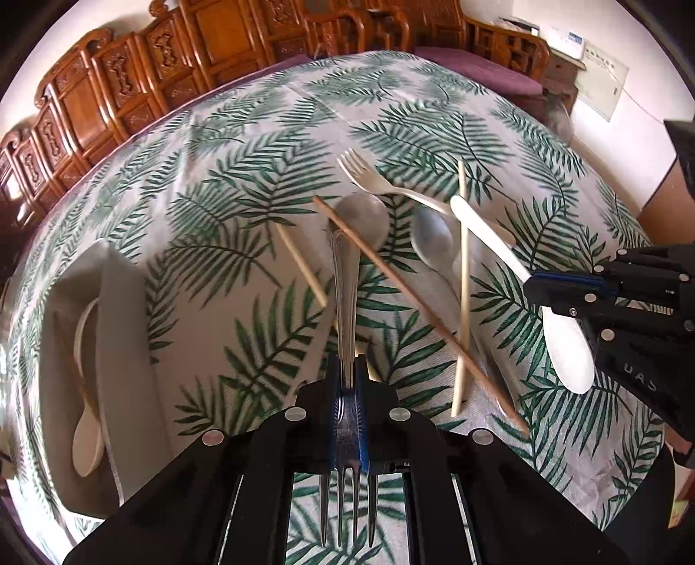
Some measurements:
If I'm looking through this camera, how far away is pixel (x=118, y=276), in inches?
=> 5.8 inches.
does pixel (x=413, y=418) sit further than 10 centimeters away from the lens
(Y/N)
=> N.
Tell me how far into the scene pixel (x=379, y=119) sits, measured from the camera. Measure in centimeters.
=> 26.0 centimeters.
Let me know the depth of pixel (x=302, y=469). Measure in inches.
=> 2.6 inches.
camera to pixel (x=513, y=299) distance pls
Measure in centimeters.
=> 15.4 centimeters.
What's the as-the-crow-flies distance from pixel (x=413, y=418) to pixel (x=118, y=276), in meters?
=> 0.212 meters.
